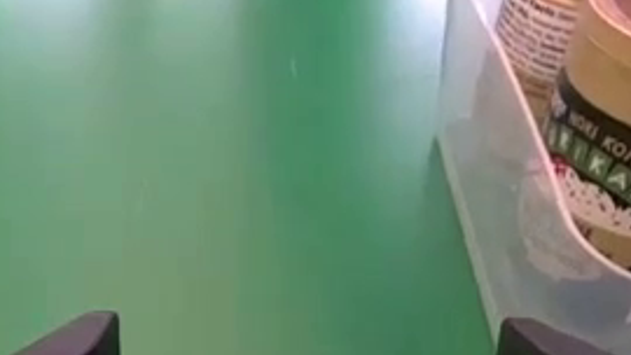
From the viewpoint of this photo, point (40,314) is 252mm away.
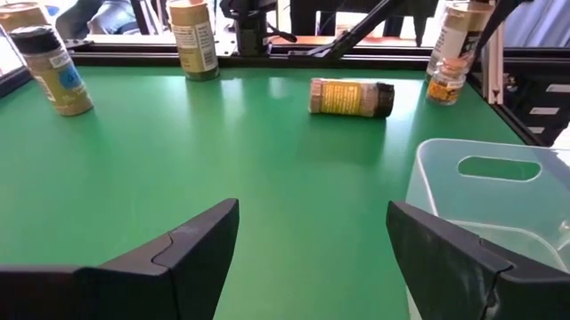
From the viewpoint of this photo, point (207,155) is 325mm away.
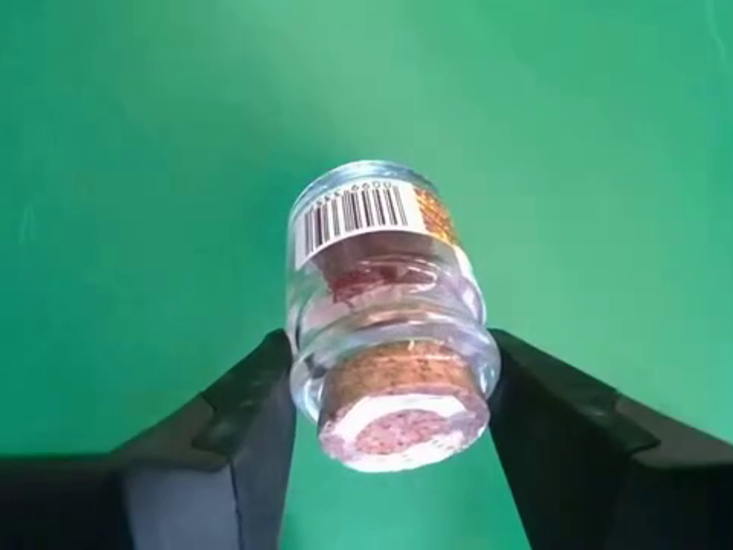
From the viewpoint of this photo, point (417,271) is 91mm away.
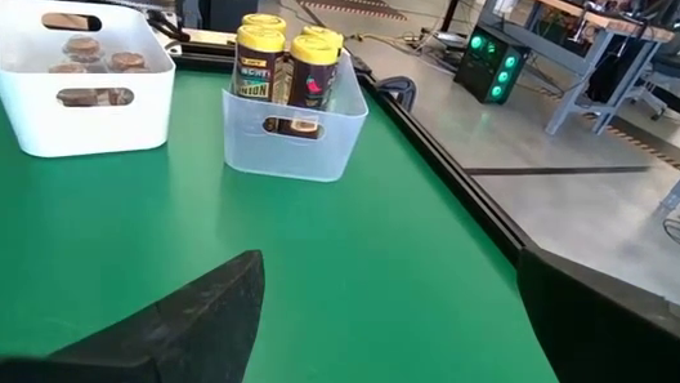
From the viewpoint of this photo, point (47,228) is 310mm away.
